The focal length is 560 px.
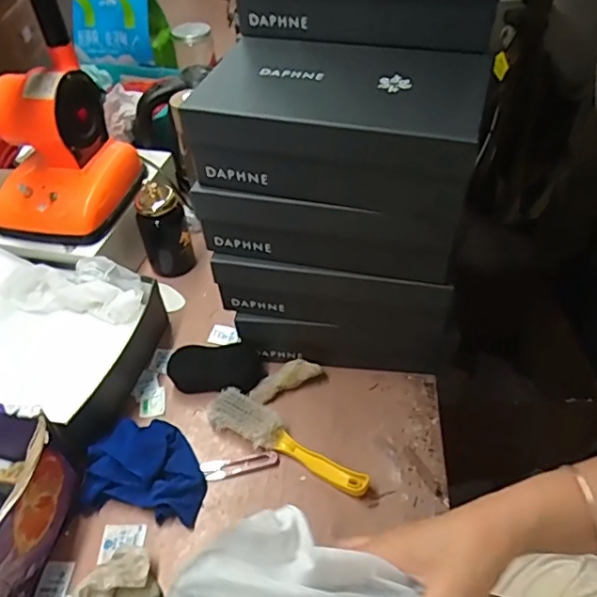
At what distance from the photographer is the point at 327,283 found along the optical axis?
68.2 cm

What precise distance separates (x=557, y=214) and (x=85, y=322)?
33.99 inches

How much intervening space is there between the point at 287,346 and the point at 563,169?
0.602 m

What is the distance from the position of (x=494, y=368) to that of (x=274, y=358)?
857 millimetres

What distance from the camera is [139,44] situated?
1.170m

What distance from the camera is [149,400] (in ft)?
2.570

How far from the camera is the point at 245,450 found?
2.407ft

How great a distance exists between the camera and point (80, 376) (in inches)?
30.96

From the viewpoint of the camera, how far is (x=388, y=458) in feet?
2.301

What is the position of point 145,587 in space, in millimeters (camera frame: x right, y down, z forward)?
(-167, 314, 608)

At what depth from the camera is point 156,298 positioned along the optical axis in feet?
2.758

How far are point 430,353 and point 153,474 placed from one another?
15.49 inches

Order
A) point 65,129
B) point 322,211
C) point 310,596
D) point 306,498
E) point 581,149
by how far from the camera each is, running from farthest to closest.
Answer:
1. point 581,149
2. point 65,129
3. point 306,498
4. point 322,211
5. point 310,596

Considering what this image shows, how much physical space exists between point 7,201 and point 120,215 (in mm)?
163

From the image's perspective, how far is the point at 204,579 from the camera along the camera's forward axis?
384mm

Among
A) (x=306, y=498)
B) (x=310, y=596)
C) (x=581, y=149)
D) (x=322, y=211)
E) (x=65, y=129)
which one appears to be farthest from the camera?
(x=581, y=149)

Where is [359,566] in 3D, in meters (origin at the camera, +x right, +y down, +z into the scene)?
(0.040, 0.174, 0.364)

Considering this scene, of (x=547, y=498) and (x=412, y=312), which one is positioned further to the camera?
(x=412, y=312)

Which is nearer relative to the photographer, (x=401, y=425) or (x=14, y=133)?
(x=401, y=425)

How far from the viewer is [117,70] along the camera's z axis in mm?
1212

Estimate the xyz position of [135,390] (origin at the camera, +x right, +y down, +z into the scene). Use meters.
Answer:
(-0.233, 0.132, 0.799)

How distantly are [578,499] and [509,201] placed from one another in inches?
30.75

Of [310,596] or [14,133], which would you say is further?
[14,133]
